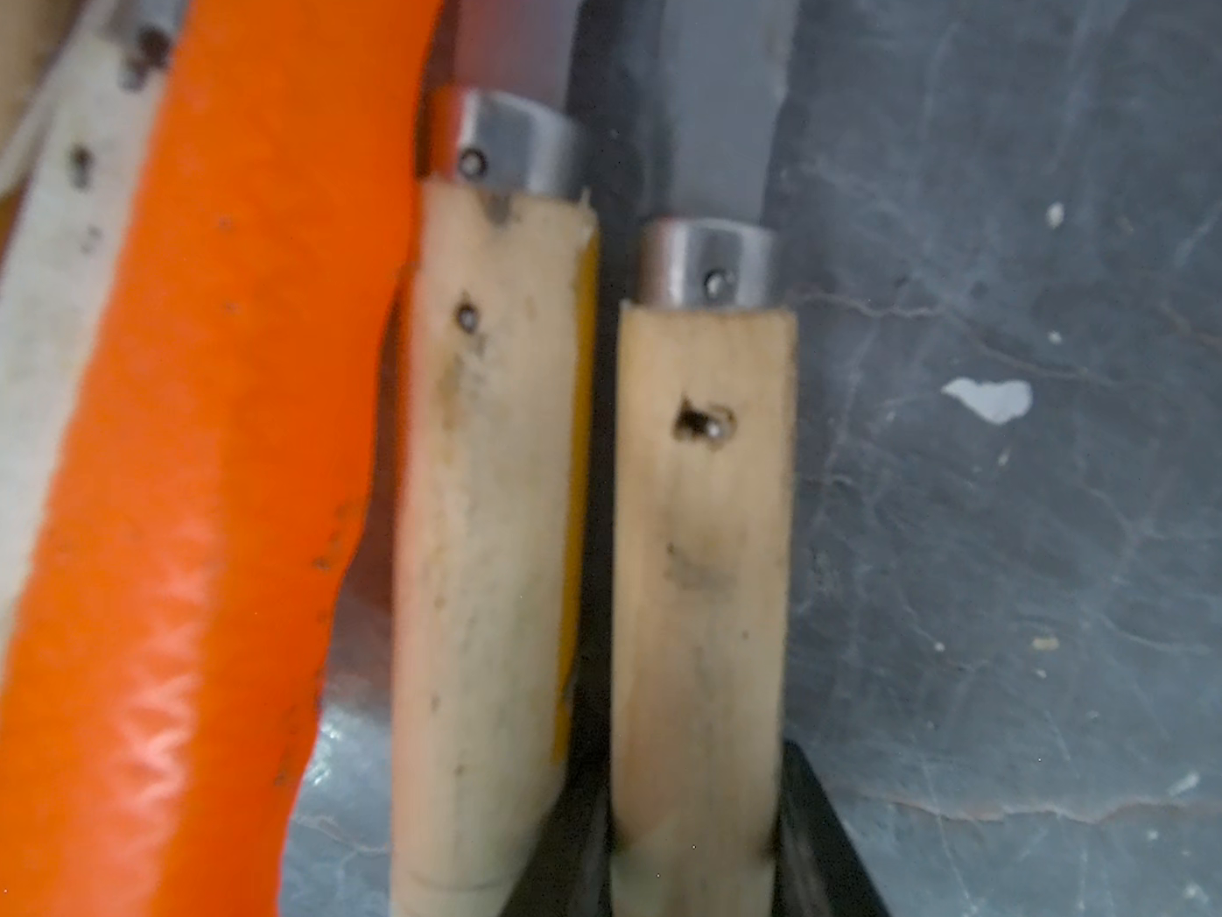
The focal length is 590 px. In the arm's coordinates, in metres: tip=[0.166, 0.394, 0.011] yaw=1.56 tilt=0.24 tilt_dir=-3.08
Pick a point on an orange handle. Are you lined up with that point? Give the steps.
Orange handle: at (216, 462)
Going straight down, the gripper lands at: (697, 778)
Error right in the picture ≈ -0.042 m
Error up in the picture ≈ 0.057 m
Picture right, in the arm's axes = (cos(yaw), sin(yaw)) = (cos(1.56), sin(1.56)) = (0.011, 1.000)
Picture up, in the arm's axes = (-sin(yaw), cos(yaw)) = (-1.000, 0.011)
Move = error right × picture right + error up × picture up = -0.042 × (0.011, 1.000) + 0.057 × (-1.000, 0.011) = (-0.057, -0.041) m
Target = tip + move = (0.166, 0.394) + (-0.057, -0.041) = (0.109, 0.353) m
Distance to move = √((-0.057)² + (-0.041)²) = 0.070 m
Lined up (within 0.02 m)? 0.070 ≥ 0.02, so no
